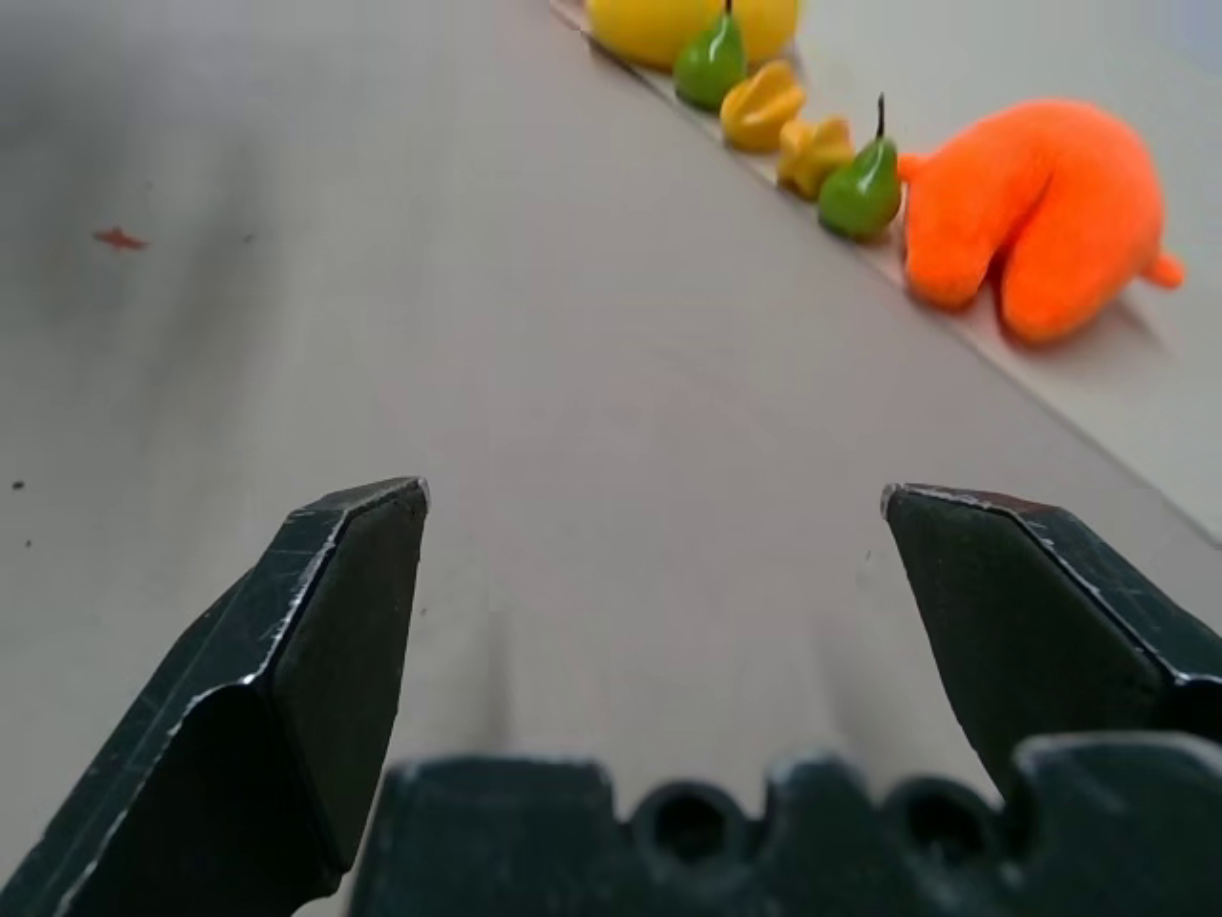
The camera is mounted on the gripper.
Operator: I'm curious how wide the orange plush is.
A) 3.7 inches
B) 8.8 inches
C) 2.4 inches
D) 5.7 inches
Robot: A
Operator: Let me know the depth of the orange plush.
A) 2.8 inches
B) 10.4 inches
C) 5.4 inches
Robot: B
